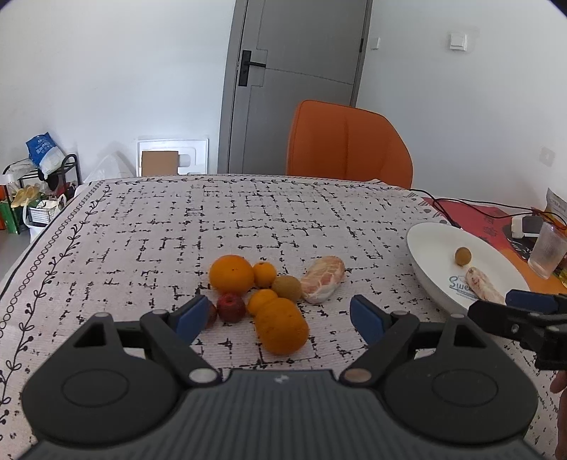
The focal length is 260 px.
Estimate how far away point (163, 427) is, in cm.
3.9
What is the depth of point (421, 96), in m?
1.03
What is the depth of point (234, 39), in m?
1.22
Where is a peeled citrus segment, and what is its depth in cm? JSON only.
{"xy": [323, 280], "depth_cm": 24.2}
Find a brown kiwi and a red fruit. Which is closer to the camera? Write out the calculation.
Brown kiwi: at (287, 287), depth ~ 22.8 cm
Red fruit: at (230, 307), depth ~ 20.2 cm
Depths: 20.2 < 22.8
Closer to the camera: red fruit
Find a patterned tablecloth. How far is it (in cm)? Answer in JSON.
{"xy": [142, 230], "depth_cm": 29.3}
